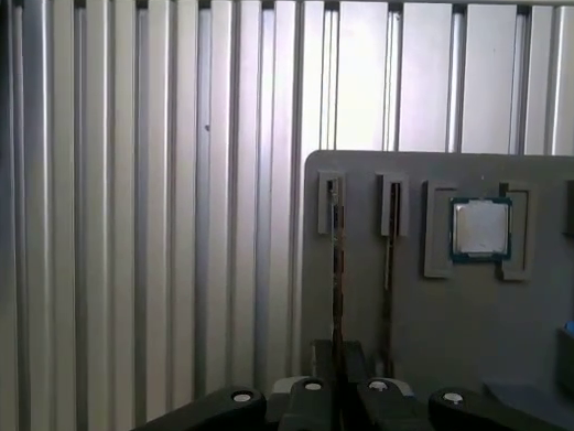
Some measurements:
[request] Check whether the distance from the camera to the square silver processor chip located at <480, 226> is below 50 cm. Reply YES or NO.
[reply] YES
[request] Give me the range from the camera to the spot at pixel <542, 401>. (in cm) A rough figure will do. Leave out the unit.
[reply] 25
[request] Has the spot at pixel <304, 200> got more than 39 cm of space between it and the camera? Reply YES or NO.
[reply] NO
